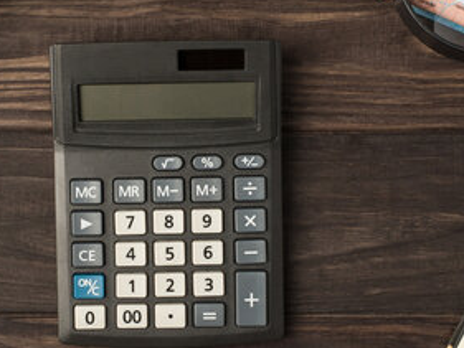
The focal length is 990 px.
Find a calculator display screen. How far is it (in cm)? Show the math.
Position in the image: (167, 101)
Endpoints: (80, 103), (255, 101)
Size in the image = √((255 - 80)² + (103 - 101)²) = 175 px
Physical size ≈ 7.8 cm
Depth = focal length × physical size / size in the image = 990 × 7.8 / 175 = 44.1 cm
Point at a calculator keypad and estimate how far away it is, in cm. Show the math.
Position in the image: (172, 246)
Endpoints: (71, 276), (266, 218)
Size in the image = √((266 - 71)² + (276 - 218)²) = 203 px
Physical size ≈ 9.0 cm
Depth = focal length × physical size / size in the image = 990 × 9.0 / 203 = 43.9 cm
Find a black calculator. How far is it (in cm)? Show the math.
Position in the image: (167, 193)
Endpoints: (164, 45), (170, 345)
Size in the image = √((170 - 164)² + (345 - 45)²) = 300 px
Physical size ≈ 13.4 cm
Depth = focal length × physical size / size in the image = 990 × 13.4 / 300 = 44.2 cm
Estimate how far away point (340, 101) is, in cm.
45.6
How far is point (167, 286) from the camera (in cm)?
44.1
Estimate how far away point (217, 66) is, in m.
0.45
